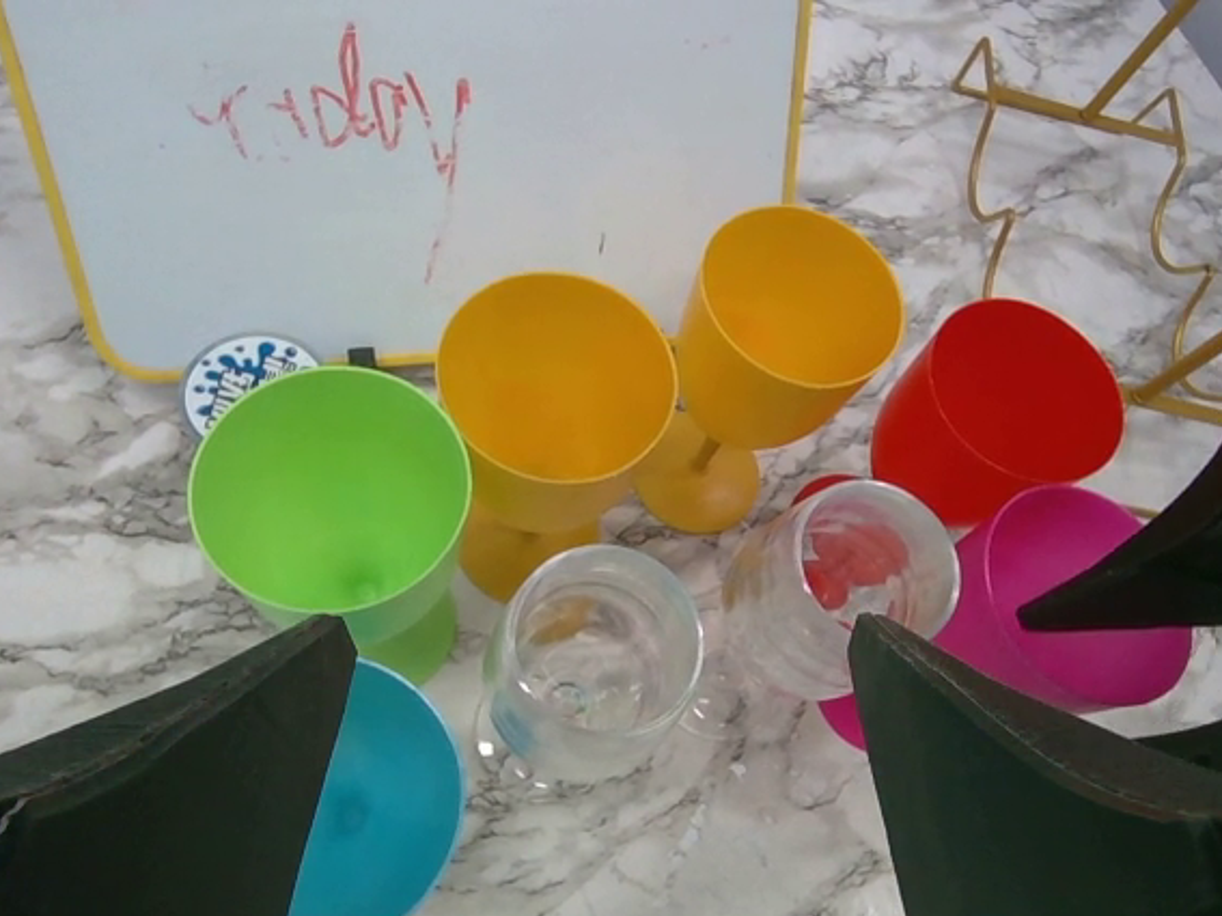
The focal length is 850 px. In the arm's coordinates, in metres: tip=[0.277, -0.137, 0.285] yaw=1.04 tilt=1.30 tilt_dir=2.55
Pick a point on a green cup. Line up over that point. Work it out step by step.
Green cup: at (332, 483)
Where the gripper would land: (538, 741)
Error right in the image ≈ -0.077 m
Error up in the image ≈ 0.102 m
Image right, in the arm's axes = (cos(yaw), sin(yaw)) = (cos(1.04), sin(1.04)) = (0.506, 0.862)
Image up, in the arm's axes = (-sin(yaw), cos(yaw)) = (-0.862, 0.506)
Move = error right * image right + error up * image up = -0.077 * (0.506, 0.862) + 0.102 * (-0.862, 0.506) = (-0.127, -0.015) m
Target = tip + move = (0.277, -0.137) + (-0.127, -0.015) = (0.150, -0.152) m
Distance to move = sqrt((-0.127)^2 + (-0.015)^2) = 0.128 m
Already lined up (within 0.02 m)? 0.128 >= 0.02, so no
